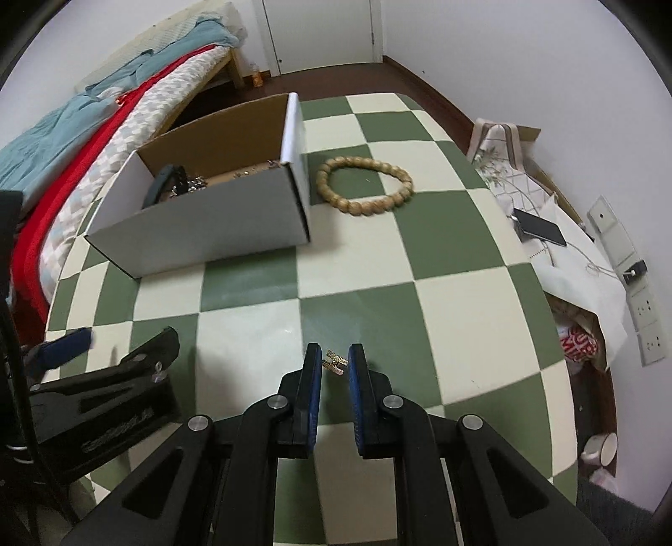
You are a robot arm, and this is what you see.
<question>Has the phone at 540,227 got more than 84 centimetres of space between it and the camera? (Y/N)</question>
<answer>N</answer>
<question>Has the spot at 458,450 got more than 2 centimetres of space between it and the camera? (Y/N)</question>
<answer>Y</answer>
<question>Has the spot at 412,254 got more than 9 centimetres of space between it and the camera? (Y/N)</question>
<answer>Y</answer>
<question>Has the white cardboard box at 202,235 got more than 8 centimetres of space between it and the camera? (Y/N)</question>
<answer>Y</answer>
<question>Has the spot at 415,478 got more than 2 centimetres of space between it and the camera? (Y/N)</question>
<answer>Y</answer>
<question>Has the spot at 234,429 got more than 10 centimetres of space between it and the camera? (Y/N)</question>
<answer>N</answer>
